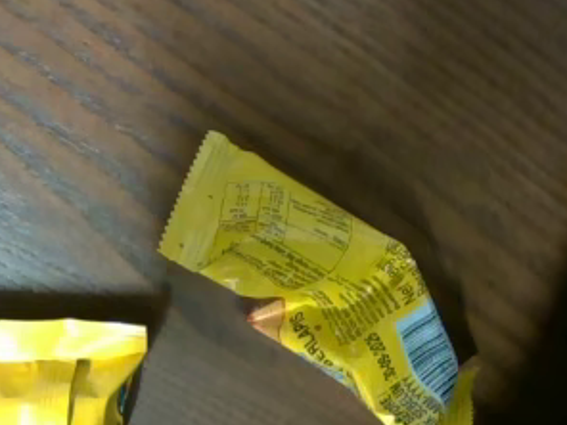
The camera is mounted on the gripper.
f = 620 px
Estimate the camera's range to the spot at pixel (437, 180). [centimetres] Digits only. 21.1
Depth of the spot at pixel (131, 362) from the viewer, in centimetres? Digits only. 17.5
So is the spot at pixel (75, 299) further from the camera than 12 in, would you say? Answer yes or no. no
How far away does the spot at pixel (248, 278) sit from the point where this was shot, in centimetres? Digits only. 16.9
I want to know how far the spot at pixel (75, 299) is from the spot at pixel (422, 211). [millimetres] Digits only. 114
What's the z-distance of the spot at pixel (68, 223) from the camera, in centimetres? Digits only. 18.4
